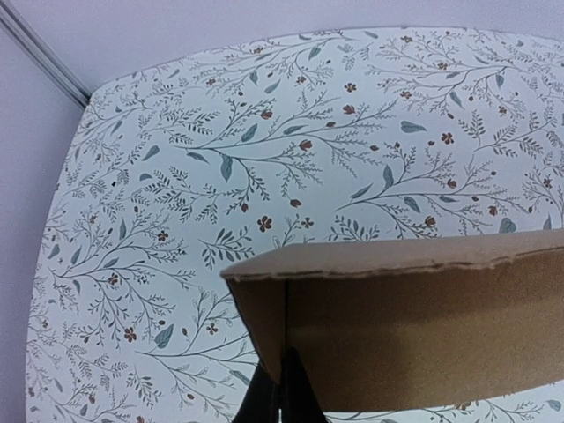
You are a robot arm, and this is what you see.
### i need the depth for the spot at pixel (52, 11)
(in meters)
0.34

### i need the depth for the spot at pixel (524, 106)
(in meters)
0.30

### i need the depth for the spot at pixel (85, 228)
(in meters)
0.38

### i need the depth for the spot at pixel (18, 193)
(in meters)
0.39

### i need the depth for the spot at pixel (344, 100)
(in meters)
0.36

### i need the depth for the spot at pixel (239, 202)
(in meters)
0.34

